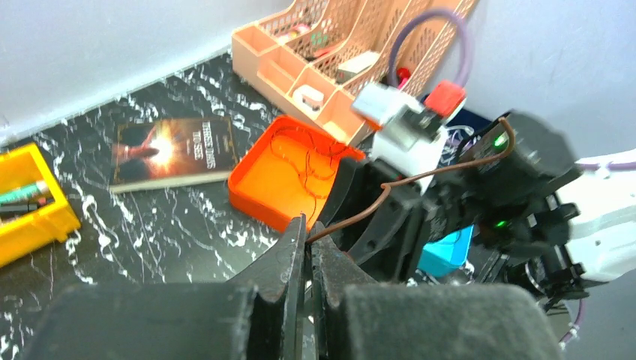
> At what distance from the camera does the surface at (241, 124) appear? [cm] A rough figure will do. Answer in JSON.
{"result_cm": 60}
